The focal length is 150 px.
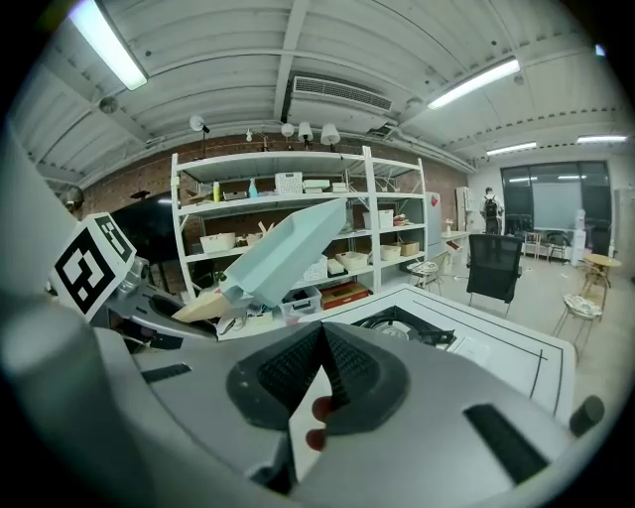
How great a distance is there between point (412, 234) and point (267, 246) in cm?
258.7

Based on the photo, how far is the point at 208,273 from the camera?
1584mm

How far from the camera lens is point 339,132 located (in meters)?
1.909

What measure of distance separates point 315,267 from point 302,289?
735mm

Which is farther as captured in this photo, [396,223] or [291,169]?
[396,223]

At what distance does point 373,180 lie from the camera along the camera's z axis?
62.51 inches

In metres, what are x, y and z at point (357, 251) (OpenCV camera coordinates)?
(0.592, 0.009, 2.355)

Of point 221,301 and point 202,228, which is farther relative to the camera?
point 202,228

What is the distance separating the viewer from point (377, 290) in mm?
1798

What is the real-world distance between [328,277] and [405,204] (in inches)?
74.20

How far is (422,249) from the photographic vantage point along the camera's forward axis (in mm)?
2143

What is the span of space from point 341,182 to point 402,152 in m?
1.682

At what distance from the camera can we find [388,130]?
6.645 ft

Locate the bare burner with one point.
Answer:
(403, 326)

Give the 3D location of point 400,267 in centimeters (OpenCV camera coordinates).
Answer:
(151.2, 31.2, 264.2)

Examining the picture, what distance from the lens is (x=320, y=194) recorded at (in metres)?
1.412

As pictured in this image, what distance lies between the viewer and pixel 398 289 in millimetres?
721

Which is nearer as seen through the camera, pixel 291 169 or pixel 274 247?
pixel 274 247

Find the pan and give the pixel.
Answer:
(289, 248)
